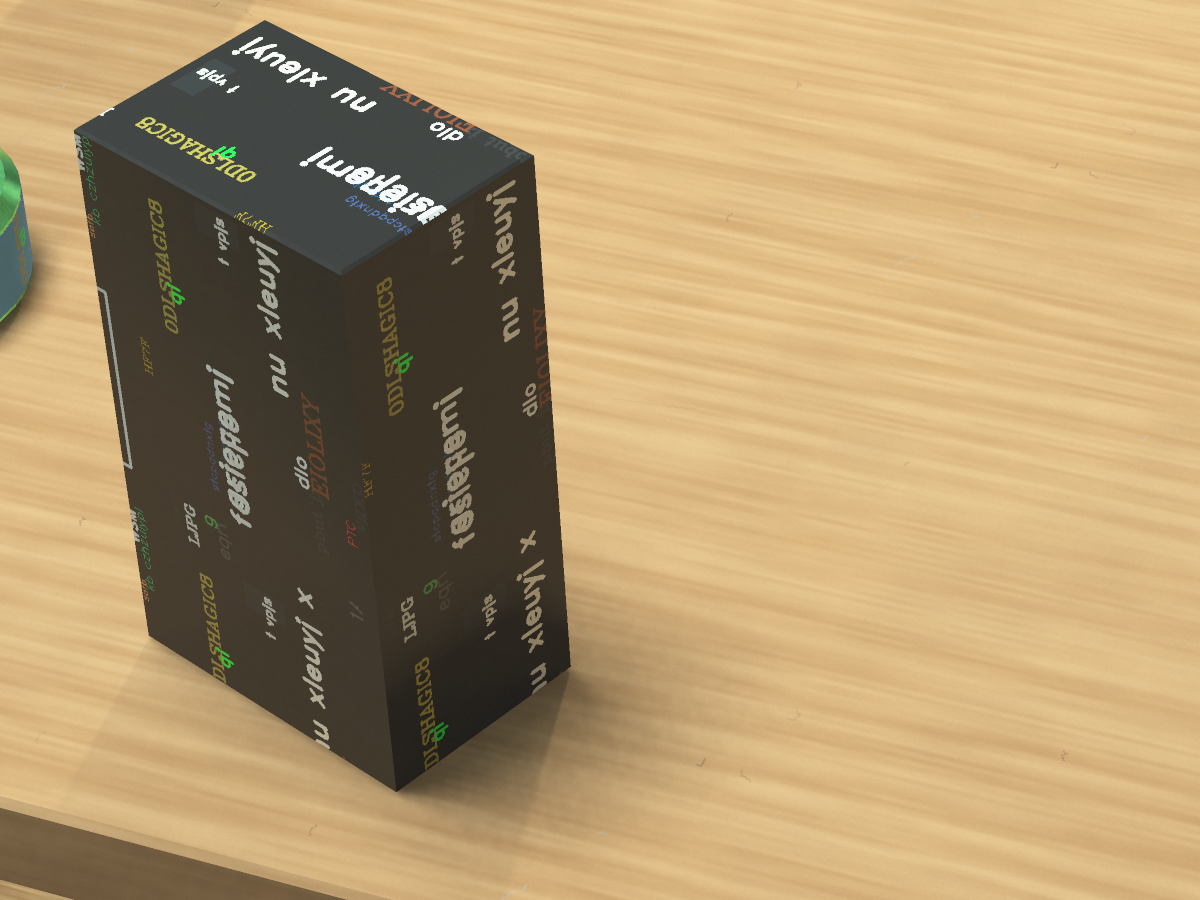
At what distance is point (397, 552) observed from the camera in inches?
41.70

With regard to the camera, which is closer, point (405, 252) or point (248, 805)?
point (405, 252)

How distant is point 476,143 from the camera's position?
3.411 ft

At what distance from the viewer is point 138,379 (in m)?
1.090

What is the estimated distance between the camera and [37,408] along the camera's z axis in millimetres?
1232

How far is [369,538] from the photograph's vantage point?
1.049m

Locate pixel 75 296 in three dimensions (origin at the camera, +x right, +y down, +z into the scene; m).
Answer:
(-0.151, -0.044, 1.273)

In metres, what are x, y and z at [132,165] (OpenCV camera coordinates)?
(-0.110, -0.067, 1.043)

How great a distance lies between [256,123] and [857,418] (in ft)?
0.755

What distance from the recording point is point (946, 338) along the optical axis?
4.056 feet

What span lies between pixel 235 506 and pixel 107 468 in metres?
0.131

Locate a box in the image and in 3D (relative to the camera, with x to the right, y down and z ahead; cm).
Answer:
(332, 396), at (-6.2, -1.2, 103.0)

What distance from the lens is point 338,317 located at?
1.011 meters

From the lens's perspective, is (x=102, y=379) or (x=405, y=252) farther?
(x=102, y=379)

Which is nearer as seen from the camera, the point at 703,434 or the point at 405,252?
the point at 405,252

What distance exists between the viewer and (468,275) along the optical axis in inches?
40.78

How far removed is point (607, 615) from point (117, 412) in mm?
140

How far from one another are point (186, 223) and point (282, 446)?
59 millimetres
